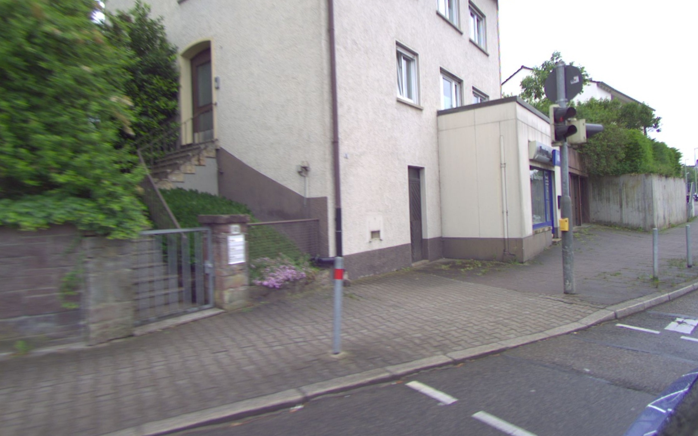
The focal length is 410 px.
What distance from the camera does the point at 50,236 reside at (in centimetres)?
397

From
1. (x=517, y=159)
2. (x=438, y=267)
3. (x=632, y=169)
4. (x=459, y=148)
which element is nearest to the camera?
(x=438, y=267)

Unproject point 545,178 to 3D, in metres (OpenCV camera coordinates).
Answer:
(6.06, -1.18, 12.91)

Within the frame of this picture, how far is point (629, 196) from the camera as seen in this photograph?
798 inches

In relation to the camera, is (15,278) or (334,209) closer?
(15,278)

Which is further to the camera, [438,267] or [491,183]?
[491,183]

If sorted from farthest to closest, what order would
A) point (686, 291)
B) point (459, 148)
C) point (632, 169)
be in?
point (632, 169), point (459, 148), point (686, 291)

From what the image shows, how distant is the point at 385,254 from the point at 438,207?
296 centimetres

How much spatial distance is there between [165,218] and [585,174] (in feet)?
68.8

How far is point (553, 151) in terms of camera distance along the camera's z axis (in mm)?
12029

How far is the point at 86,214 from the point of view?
4.05 metres

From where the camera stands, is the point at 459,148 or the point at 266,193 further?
the point at 459,148

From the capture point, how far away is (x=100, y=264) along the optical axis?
13.8ft

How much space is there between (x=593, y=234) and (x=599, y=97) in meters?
12.7

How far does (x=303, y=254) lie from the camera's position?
711cm

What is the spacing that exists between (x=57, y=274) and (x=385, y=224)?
6.12m

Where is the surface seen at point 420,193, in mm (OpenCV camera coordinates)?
(1824, -623, 10558)

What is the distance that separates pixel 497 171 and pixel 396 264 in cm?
361

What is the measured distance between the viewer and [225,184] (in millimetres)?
9046

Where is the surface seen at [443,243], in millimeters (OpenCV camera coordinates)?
(2525, 654, 11183)

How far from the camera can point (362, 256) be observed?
8.14 metres

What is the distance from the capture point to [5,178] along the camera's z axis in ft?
13.0

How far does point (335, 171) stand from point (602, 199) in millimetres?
18999
